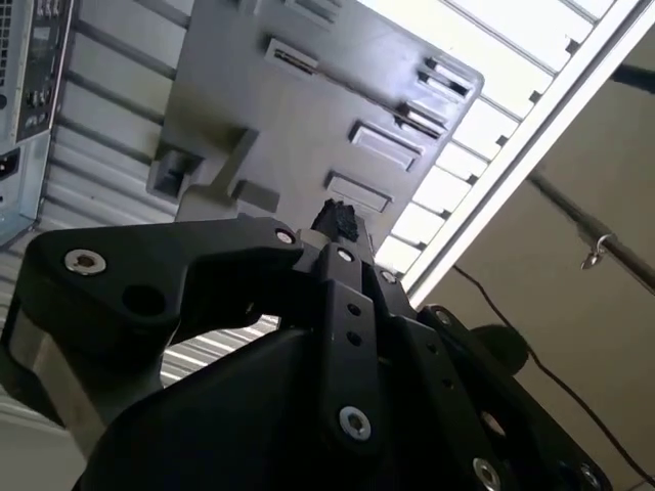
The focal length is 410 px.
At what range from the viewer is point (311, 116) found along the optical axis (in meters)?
0.321

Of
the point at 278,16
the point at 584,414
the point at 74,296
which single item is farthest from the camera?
the point at 584,414

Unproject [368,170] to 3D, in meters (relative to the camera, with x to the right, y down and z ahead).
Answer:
(0.036, -0.063, 0.344)

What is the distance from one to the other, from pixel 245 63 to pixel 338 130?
3.40 inches

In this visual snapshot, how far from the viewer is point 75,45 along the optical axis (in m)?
0.303

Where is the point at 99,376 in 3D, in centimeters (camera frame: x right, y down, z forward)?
(-3.7, 2.1, 6.5)

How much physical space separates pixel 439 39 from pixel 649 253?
1487mm

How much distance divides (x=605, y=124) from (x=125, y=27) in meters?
1.265

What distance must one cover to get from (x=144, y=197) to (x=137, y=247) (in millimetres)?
320

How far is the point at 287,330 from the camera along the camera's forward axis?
3.48 inches

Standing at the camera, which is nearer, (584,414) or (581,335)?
(581,335)

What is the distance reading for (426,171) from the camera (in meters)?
0.345

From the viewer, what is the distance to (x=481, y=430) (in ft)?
0.241

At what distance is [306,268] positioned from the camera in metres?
0.111

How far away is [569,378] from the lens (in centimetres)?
170.3

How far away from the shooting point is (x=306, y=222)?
0.373 metres

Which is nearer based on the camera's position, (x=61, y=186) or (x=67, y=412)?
(x=67, y=412)

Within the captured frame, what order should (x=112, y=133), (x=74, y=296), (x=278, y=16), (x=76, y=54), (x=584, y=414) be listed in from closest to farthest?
(x=74, y=296), (x=278, y=16), (x=76, y=54), (x=112, y=133), (x=584, y=414)

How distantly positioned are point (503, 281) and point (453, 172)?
3.966ft

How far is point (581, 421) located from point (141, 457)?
232.4cm

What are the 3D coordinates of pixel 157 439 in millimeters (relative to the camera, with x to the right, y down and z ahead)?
(-23, 26, 54)

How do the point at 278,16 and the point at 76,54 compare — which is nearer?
the point at 278,16

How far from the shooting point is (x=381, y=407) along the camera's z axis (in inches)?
2.71
